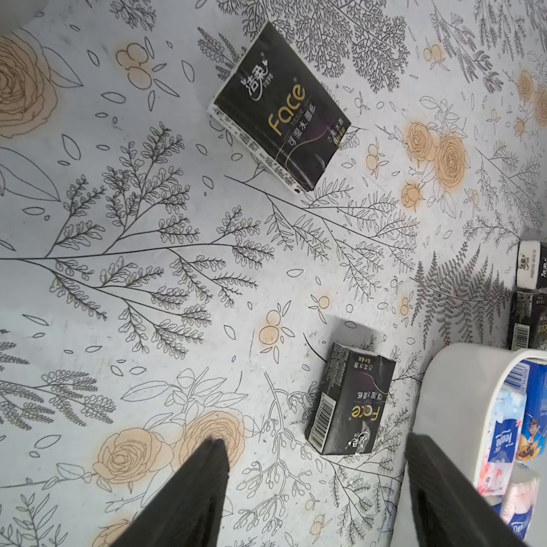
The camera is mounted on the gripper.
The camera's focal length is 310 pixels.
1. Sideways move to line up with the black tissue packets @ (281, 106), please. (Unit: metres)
0.015 metres left.
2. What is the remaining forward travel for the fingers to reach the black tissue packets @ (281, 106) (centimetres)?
10.9 centimetres or so.
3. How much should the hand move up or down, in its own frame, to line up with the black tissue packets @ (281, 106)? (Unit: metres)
It's 0.089 metres up.
